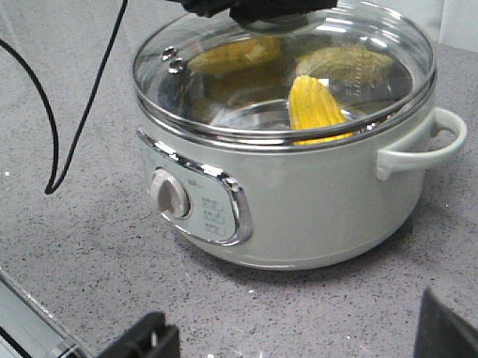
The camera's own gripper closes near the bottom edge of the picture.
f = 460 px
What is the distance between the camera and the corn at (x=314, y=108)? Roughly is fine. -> around 404 mm
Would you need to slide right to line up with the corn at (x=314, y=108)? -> yes
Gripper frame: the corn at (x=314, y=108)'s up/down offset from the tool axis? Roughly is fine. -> 16 mm up
